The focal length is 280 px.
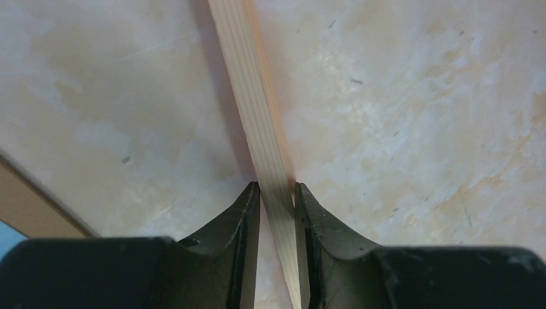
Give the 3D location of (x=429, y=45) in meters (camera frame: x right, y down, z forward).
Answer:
(0.084, -0.061, 0.153)

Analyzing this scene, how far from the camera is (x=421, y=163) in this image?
6.71 inches

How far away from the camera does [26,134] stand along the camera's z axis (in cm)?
13.1

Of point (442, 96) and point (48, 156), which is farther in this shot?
point (442, 96)

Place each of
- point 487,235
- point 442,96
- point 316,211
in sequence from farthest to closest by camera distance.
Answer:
point 487,235
point 442,96
point 316,211

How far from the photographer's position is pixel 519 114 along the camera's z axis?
174mm

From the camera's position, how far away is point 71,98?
0.430 feet

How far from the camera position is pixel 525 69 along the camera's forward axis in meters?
0.166

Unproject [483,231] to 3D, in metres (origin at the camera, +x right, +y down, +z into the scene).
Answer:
(0.144, 0.054, 0.192)

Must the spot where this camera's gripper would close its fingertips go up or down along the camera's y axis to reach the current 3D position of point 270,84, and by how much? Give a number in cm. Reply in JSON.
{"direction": "up", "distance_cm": 5.5}

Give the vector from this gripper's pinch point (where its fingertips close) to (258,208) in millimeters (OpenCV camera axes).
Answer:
(-9, 7, -14)

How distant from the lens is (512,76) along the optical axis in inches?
6.55

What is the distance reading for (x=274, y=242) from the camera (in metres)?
0.167

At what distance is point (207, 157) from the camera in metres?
0.148

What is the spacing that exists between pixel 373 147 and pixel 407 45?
2.33 inches

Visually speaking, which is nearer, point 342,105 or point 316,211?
point 316,211

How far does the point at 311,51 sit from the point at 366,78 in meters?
0.034

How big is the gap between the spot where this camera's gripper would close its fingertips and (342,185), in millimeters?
42

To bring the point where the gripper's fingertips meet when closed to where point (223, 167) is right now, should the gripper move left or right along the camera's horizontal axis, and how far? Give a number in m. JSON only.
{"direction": "left", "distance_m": 0.029}

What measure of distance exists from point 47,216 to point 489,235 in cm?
27.3

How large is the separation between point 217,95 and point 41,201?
4.07 inches

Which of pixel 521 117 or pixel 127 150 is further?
pixel 521 117

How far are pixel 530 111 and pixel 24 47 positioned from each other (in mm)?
279

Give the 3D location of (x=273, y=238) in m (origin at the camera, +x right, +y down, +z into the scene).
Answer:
(-0.003, 0.050, 0.166)

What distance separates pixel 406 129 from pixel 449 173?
4.4 centimetres

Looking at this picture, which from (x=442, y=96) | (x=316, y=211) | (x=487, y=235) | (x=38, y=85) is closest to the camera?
(x=316, y=211)

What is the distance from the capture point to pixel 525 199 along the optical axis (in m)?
0.191
